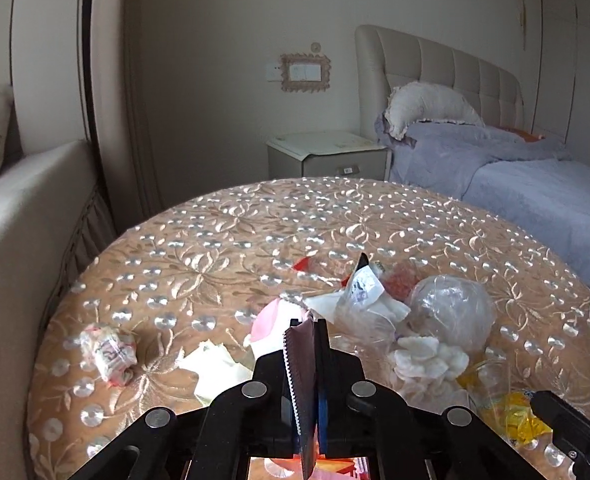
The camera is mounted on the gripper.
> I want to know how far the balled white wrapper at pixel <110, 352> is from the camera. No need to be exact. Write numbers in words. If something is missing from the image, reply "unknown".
Eight inches
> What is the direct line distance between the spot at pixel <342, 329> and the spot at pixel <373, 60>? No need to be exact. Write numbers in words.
Sixty-one inches
